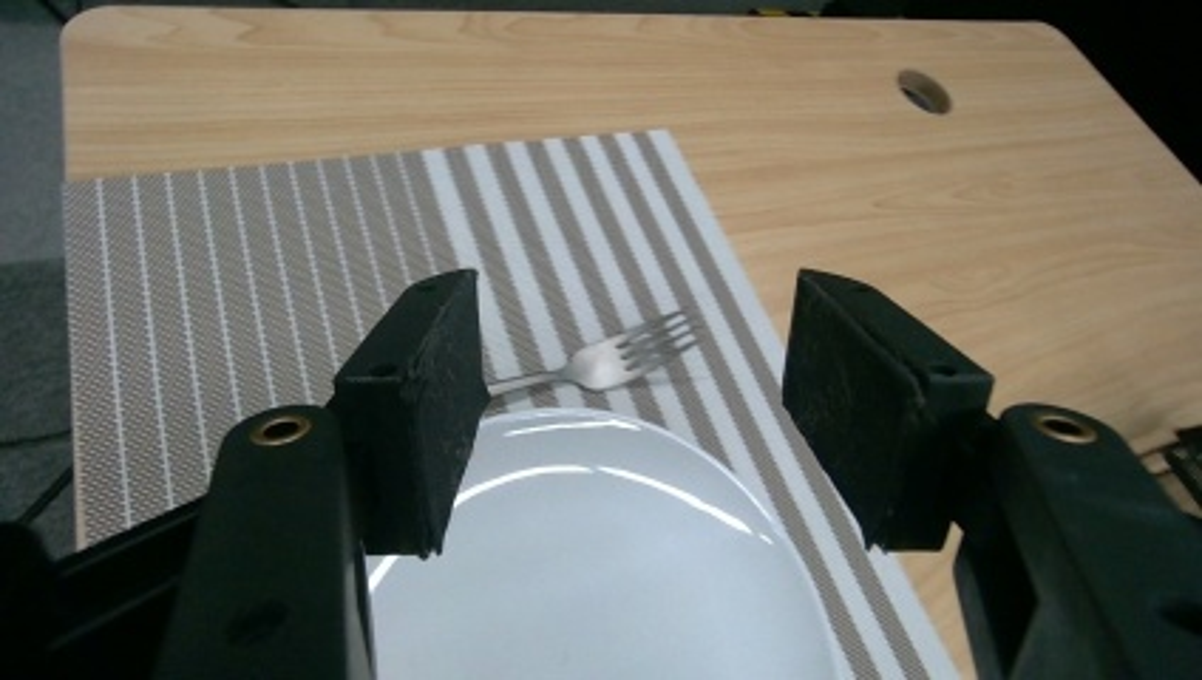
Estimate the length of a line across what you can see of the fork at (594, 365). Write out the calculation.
Real size ≈ 2.3 cm
Opposite edges: (587, 346), (605, 390)
Apparent size = √((605 − 587)² + (390 − 346)²) = 48 px
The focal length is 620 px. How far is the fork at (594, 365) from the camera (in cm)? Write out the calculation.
Distance from the camera = focal length × real size ÷ apparent size = 620 × 2.3 ÷ 48 = 29.7 cm
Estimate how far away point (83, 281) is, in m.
0.247
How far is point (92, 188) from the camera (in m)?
0.266
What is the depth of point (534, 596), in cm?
23.5
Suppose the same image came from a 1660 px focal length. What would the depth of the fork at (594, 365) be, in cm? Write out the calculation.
Distance from the camera = focal length × real size ÷ apparent size = 1660 × 2.3 ÷ 48 = 79.5 cm
